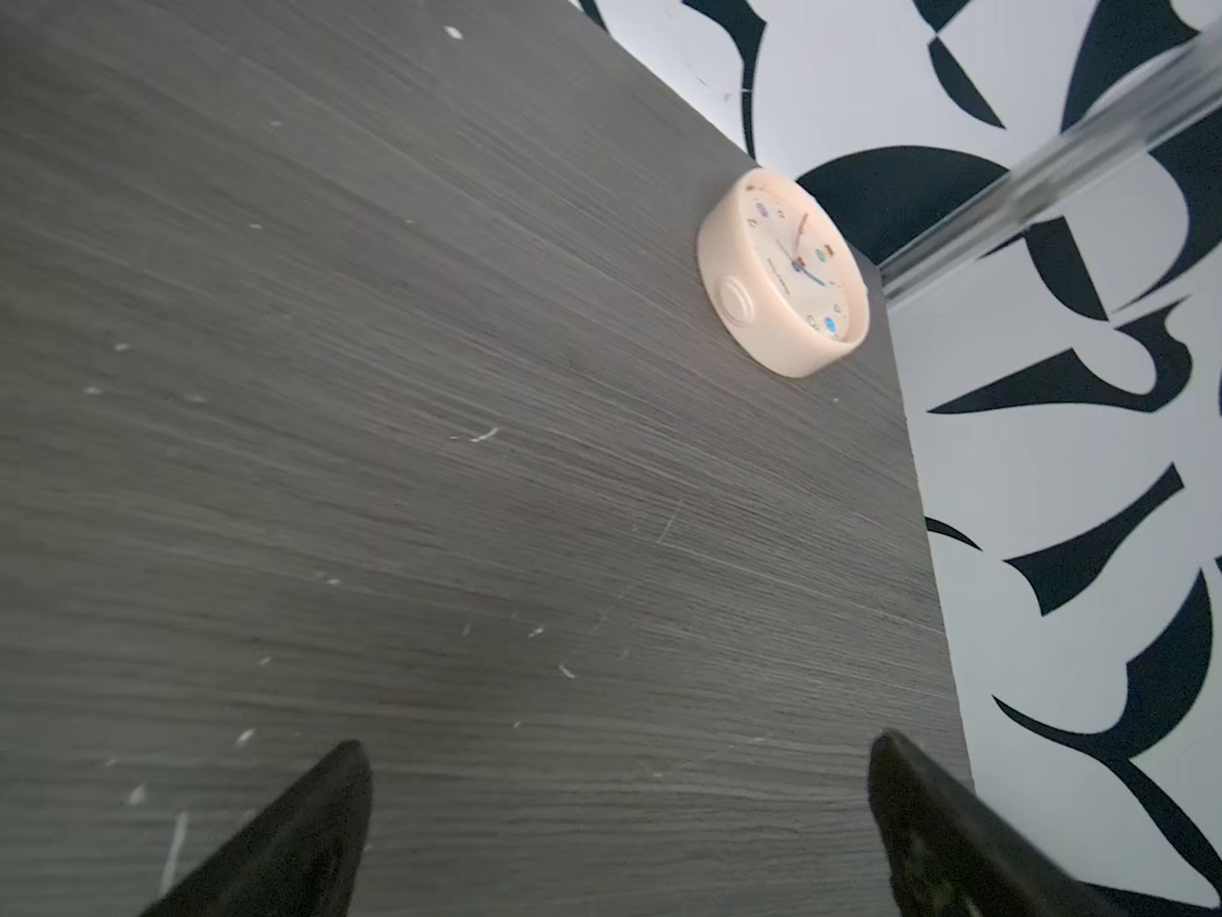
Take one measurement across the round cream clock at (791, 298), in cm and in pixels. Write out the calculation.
True size: about 11.2 cm
Edges: (730, 188), (828, 363)
Apparent size = sqrt((828 - 730)^2 + (363 - 188)^2) = 201 px
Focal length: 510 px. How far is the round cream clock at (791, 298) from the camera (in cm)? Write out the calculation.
Depth = focal length * true size / apparent size = 510 * 11.2 / 201 = 28.4 cm
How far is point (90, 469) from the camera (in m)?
0.131
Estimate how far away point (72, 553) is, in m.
0.124
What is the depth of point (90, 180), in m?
0.153
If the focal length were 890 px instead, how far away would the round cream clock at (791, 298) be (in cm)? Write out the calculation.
Depth = focal length * true size / apparent size = 890 * 11.2 / 201 = 49.6 cm
